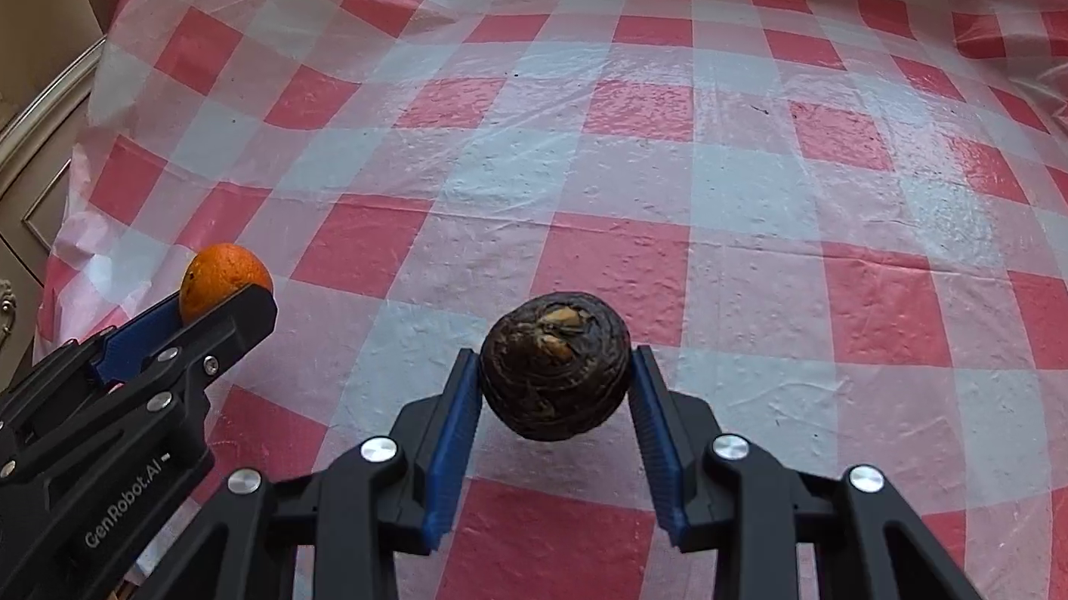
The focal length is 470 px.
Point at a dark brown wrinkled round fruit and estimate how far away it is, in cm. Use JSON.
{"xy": [552, 358], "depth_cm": 10.8}
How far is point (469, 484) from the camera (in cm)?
12.8
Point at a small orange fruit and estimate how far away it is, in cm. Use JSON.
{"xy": [220, 270], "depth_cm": 12.3}
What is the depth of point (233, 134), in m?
0.262
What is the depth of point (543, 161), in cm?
21.9
